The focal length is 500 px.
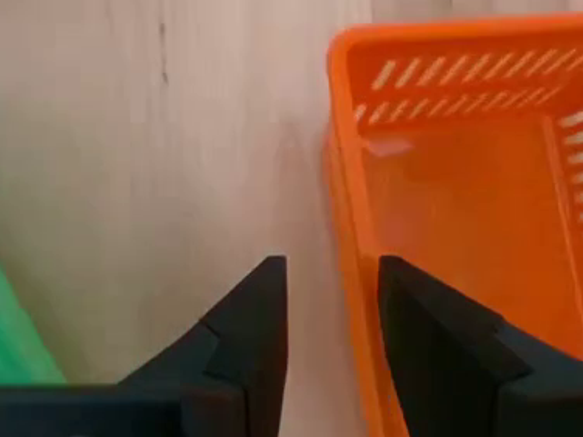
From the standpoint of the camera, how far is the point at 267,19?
0.581 ft

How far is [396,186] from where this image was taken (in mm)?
179

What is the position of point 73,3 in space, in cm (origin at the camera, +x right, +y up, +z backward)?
(-7.3, 7.2, -16.3)

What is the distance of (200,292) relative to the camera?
0.535 feet

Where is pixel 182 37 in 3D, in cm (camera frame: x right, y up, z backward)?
(-3.8, 6.2, -17.0)

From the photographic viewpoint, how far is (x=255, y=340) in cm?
7.2

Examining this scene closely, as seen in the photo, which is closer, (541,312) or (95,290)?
(95,290)

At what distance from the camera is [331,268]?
0.17m

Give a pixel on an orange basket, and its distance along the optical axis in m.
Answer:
(545, 203), 0.190 m

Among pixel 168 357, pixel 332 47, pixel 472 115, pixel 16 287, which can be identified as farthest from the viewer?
pixel 472 115

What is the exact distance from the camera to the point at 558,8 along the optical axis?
0.20 metres

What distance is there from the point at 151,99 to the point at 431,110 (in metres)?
0.09

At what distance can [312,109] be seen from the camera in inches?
6.98

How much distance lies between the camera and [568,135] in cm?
18.8

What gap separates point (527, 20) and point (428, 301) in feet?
0.29

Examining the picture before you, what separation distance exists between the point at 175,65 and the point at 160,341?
0.301 feet

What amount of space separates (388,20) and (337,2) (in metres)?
0.02

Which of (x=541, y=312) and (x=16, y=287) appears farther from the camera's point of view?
(x=541, y=312)
